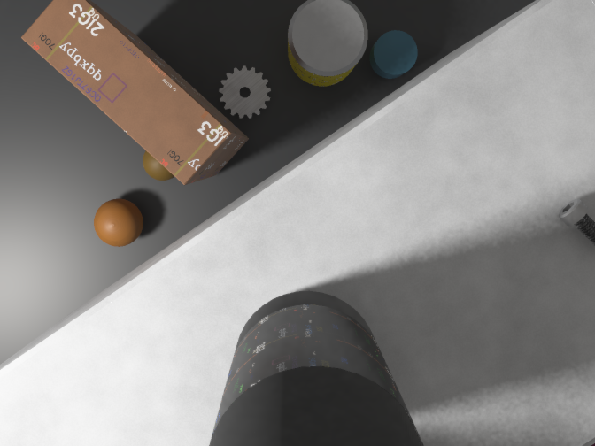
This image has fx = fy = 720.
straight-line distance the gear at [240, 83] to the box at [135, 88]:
23.8 cm.
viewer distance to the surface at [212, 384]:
44.3 cm.
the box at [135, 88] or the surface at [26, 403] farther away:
The box at [135, 88].
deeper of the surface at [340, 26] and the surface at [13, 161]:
The surface at [13, 161].
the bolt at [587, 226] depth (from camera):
42.4 cm.
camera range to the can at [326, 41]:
66.0 cm.
